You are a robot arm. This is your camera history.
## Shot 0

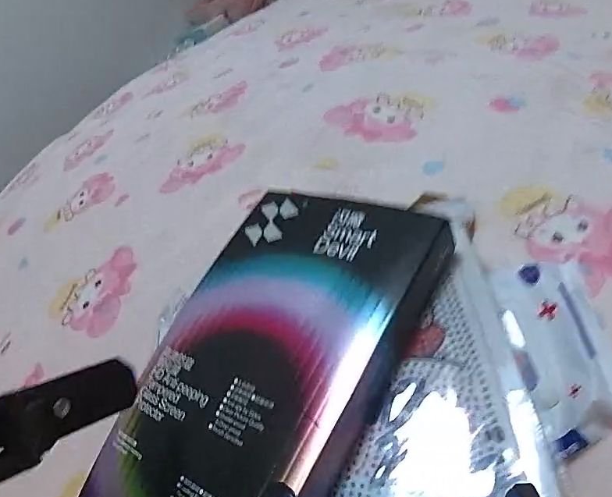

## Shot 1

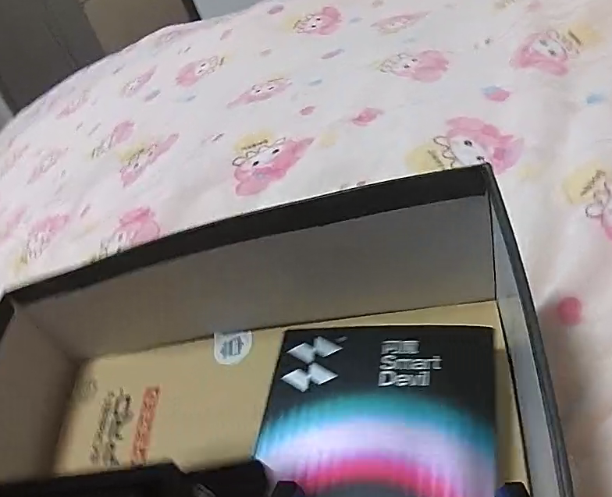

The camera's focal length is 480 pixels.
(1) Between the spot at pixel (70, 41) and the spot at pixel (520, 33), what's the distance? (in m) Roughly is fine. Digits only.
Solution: 2.56
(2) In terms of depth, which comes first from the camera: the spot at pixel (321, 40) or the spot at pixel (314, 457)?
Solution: spot at pixel (314, 457)
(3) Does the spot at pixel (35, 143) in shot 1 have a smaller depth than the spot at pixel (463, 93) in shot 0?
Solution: No.
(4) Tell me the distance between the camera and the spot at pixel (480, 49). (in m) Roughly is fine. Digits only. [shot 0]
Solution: 0.49
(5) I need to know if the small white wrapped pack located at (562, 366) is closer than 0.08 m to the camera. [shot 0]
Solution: No.
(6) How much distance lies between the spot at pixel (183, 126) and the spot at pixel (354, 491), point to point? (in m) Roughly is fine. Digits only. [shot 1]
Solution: 0.53
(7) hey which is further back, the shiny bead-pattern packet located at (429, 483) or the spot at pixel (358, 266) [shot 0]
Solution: spot at pixel (358, 266)
